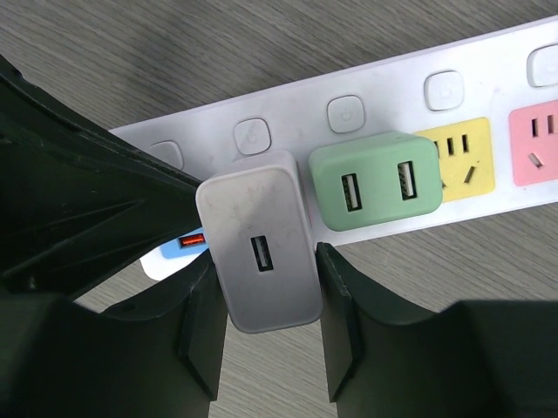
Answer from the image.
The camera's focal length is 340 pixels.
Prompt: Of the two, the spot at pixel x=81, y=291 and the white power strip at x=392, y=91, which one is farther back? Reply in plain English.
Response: In this photo, of the spot at pixel x=81, y=291 and the white power strip at x=392, y=91, the more distant one is the white power strip at x=392, y=91.

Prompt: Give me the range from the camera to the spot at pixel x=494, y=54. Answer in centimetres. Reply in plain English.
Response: In camera coordinates, the spot at pixel x=494, y=54 has a depth of 13.7 cm.

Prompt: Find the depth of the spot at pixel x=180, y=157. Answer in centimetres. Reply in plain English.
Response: The spot at pixel x=180, y=157 lies at roughly 15.6 cm from the camera.

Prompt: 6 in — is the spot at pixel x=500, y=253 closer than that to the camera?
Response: No.

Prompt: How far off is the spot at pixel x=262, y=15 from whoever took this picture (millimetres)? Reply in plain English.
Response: The spot at pixel x=262, y=15 lies at roughly 167 mm from the camera.

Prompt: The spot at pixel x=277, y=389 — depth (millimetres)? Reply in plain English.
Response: Measured from the camera, the spot at pixel x=277, y=389 is 223 mm away.

